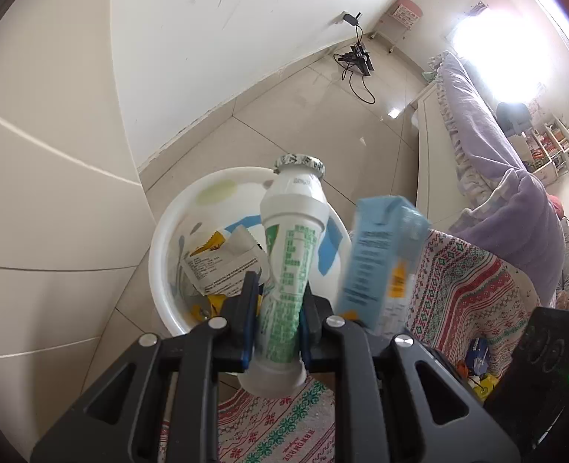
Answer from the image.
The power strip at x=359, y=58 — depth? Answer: Looks like 1.019 m.
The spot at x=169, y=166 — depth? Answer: Looks like 0.488 m.
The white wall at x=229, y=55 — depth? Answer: Looks like 0.377 m.
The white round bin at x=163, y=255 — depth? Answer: Looks like 0.169 m.
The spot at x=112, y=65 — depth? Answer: Looks like 0.094 m.
